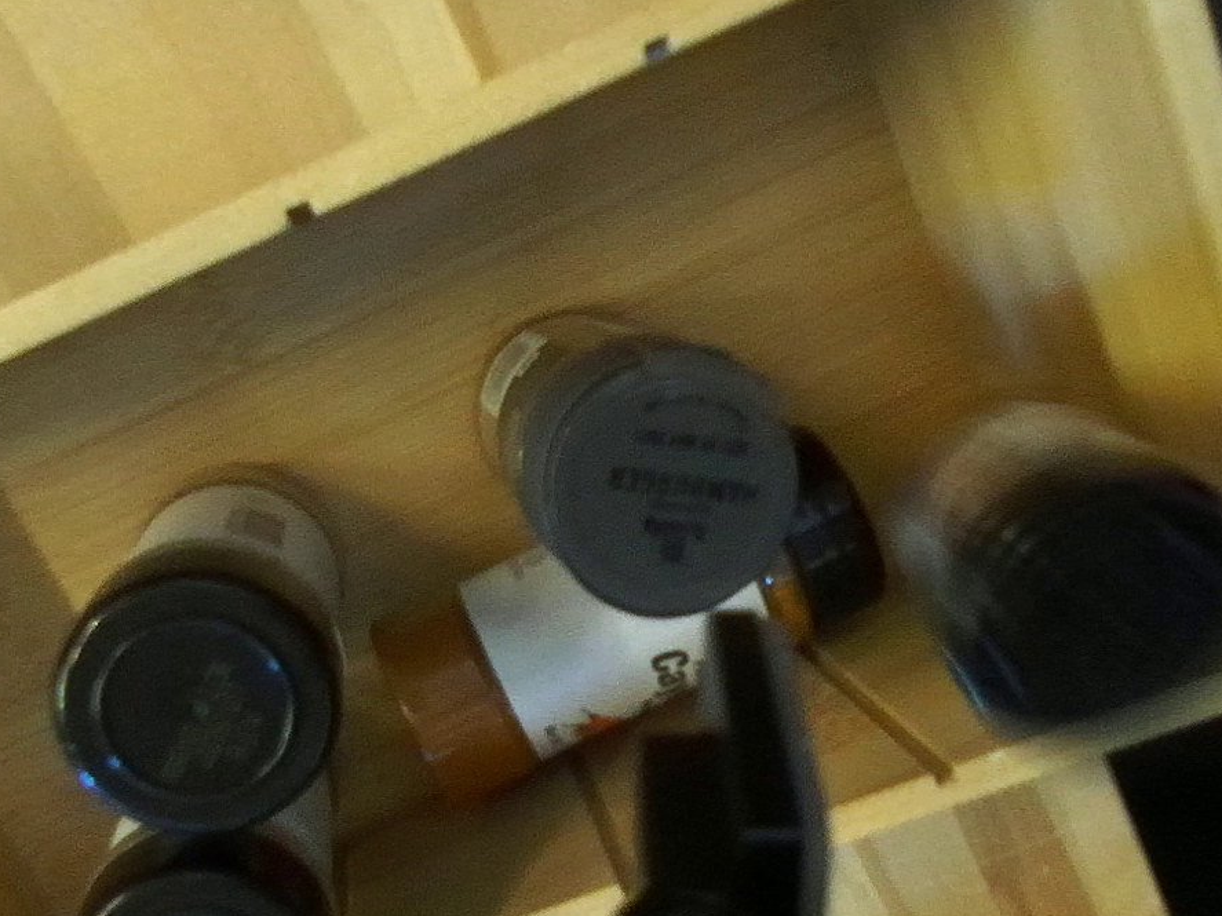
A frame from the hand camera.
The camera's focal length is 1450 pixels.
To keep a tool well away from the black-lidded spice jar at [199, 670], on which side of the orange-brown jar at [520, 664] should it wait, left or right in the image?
right
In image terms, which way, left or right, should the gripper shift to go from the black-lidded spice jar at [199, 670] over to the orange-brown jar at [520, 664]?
right
